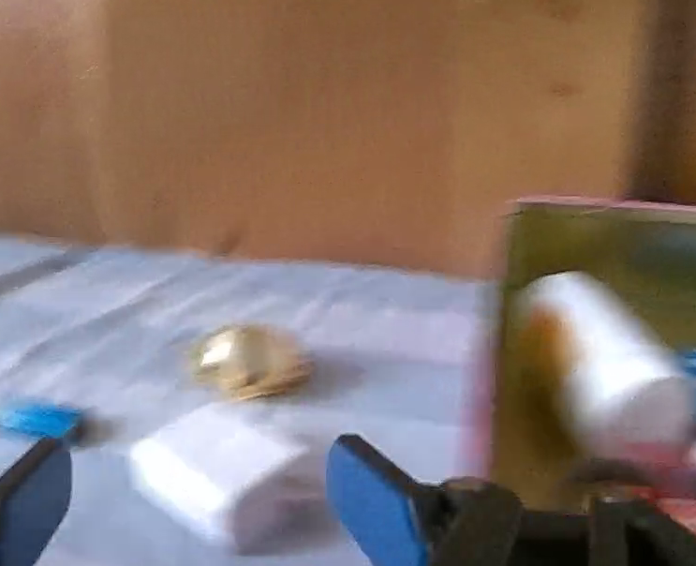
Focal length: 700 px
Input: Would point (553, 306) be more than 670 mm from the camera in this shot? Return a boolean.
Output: False
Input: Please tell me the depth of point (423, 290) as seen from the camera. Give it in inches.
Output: Roughly 17.7 in
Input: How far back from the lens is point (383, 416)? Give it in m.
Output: Roughly 0.319 m
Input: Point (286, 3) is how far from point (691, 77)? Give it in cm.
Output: Roughly 25.5 cm
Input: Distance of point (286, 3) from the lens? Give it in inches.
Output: Roughly 15.9 in
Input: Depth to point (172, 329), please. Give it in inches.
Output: Roughly 15.6 in
